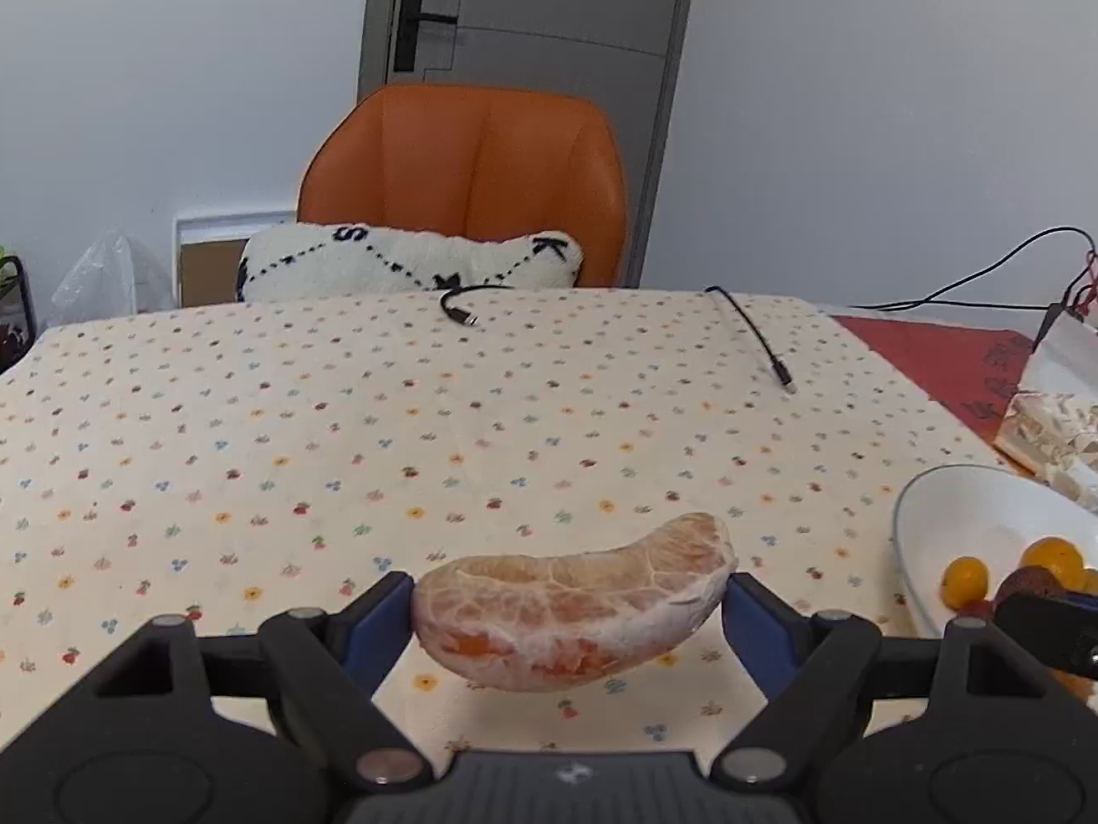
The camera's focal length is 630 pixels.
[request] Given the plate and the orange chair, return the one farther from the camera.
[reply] the orange chair
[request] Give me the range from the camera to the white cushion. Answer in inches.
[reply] 30.7 inches
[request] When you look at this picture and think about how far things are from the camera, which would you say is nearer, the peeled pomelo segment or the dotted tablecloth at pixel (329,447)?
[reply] the peeled pomelo segment
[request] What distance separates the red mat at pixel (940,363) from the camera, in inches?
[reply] 21.5 inches
